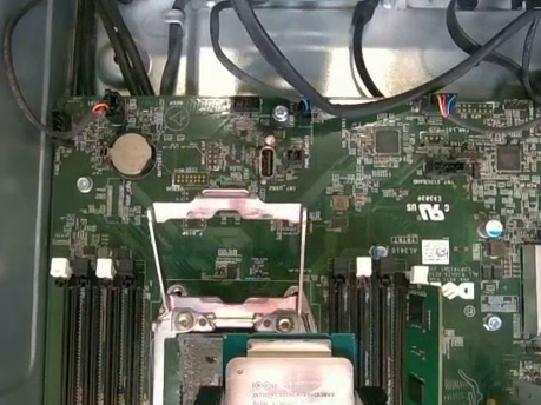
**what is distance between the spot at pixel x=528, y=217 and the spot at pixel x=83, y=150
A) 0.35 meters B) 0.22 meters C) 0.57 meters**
B

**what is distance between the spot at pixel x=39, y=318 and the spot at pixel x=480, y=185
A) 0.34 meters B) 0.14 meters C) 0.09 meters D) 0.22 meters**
D

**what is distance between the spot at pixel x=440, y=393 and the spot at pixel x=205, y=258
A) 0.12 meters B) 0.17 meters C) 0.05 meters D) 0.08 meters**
A

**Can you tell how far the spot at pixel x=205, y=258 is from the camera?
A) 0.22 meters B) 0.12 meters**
A

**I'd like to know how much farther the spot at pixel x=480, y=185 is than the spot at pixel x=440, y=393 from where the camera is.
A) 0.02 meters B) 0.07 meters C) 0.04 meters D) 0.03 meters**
C

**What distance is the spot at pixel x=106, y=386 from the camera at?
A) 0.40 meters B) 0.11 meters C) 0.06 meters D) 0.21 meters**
D

